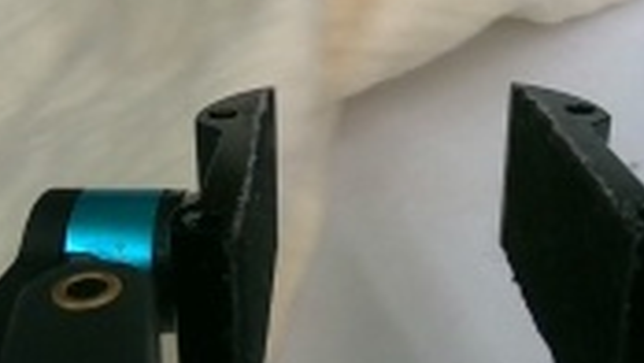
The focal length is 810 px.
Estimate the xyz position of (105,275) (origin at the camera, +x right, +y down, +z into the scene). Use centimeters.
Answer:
(-1.8, 0.8, 6.9)

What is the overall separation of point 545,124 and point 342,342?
0.09 m

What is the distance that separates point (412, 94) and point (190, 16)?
5.9 centimetres

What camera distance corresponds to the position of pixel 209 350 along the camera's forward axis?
0.235ft

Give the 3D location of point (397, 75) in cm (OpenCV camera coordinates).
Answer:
(1.9, -2.6, 20.0)

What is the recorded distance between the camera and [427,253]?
0.18 m

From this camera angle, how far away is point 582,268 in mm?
86

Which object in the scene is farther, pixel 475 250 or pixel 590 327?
pixel 475 250

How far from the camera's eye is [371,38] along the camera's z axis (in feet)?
0.63

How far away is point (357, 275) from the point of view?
0.587 ft

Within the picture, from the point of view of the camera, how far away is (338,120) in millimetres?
202

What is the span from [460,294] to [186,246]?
11.3 cm

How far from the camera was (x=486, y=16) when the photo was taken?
194 millimetres

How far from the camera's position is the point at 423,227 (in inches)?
7.20

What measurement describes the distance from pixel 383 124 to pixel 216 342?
0.440 ft

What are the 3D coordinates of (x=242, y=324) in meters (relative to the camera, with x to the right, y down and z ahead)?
(-0.007, 0.013, 0.074)

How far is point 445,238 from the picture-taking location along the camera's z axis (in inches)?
7.10

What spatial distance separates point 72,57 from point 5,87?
20 mm
